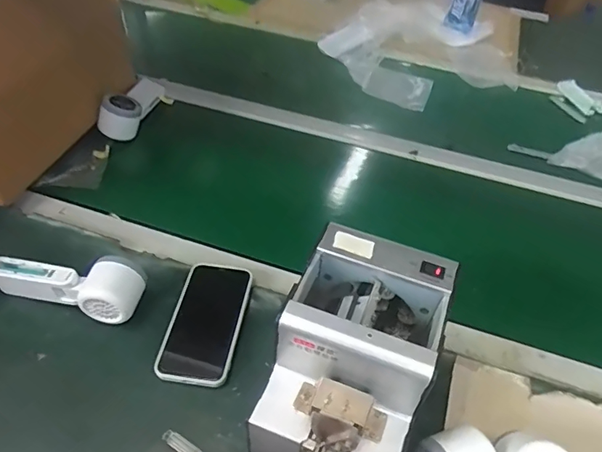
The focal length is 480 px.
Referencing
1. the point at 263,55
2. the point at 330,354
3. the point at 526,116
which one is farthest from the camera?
the point at 263,55

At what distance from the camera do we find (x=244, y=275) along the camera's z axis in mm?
556

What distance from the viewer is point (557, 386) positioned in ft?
1.614

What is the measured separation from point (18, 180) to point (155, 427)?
50.4 cm

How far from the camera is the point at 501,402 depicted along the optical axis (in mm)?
485

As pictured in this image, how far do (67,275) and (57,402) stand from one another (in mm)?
129

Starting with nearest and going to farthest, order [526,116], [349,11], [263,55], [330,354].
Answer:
[330,354], [526,116], [349,11], [263,55]

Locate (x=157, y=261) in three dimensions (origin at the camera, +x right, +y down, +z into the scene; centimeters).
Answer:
(-17.0, 4.3, 57.0)

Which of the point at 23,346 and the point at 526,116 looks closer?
the point at 23,346

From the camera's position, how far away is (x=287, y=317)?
37.4 cm

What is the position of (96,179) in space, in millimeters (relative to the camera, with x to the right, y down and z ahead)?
(-297, -67, 708)

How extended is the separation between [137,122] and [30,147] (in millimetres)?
168

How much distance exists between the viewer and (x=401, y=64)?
0.983 meters

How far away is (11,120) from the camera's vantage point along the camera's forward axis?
61.4cm

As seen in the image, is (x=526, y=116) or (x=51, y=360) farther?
(x=526, y=116)

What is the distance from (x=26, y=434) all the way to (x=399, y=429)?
33.9 cm

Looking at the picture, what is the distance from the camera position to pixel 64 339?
1.666ft

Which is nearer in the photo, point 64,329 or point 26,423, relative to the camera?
point 26,423

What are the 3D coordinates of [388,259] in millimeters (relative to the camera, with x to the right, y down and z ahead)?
(78, 30, 423)

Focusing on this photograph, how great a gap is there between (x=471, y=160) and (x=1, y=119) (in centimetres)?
67.6

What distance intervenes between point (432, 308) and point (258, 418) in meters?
0.175

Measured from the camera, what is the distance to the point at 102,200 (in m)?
0.731

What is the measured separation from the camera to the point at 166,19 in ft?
4.332
